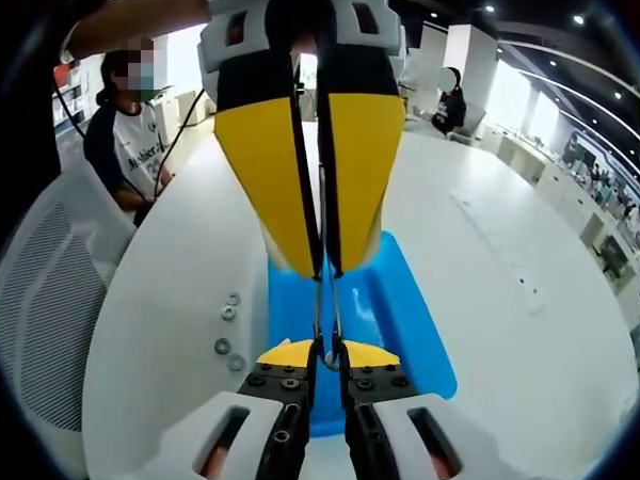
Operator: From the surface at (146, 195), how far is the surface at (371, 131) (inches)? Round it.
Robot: Approximately 34in
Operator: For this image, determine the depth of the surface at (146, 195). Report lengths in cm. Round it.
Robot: Approximately 63cm
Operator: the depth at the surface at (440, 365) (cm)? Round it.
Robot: Approximately 13cm
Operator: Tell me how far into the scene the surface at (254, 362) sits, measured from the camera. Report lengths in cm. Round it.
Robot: Approximately 17cm
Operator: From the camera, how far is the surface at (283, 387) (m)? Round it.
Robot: Approximately 0.07m
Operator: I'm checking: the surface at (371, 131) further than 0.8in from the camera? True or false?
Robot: True
